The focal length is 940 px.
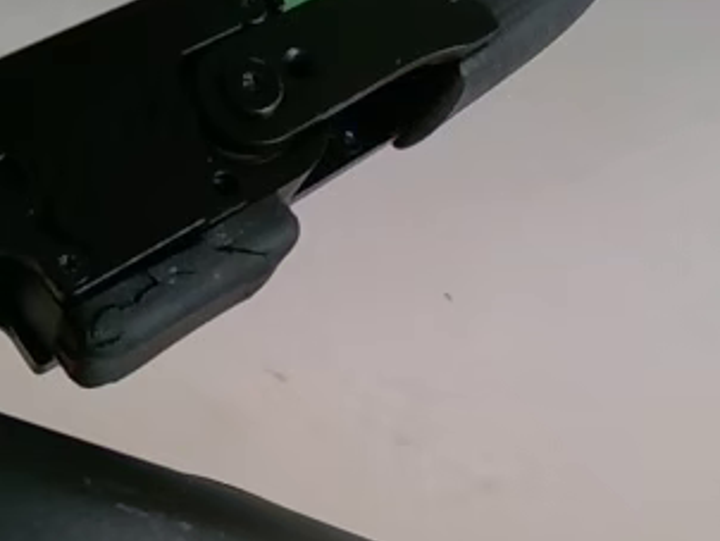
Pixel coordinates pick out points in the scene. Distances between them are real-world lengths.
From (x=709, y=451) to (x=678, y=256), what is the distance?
0.393 ft

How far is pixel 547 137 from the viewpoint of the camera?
281 mm

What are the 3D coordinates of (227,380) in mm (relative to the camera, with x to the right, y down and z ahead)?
(-57, 47, 400)

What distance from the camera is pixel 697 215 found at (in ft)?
0.969

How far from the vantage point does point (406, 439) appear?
417mm

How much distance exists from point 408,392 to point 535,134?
0.145 metres

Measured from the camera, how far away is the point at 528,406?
385 millimetres

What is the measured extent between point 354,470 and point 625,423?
0.132m

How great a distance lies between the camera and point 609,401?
1.230ft

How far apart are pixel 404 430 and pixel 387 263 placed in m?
0.109

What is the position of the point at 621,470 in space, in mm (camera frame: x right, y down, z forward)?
(115, 89, 409)

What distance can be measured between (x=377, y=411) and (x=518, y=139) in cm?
16.1

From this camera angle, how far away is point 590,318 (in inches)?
13.33

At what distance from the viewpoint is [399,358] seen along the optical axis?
37.2cm

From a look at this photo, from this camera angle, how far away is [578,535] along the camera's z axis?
1.500ft

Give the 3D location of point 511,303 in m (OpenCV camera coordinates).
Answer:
(0.055, 0.013, 0.339)

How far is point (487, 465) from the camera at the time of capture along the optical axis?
42.3cm
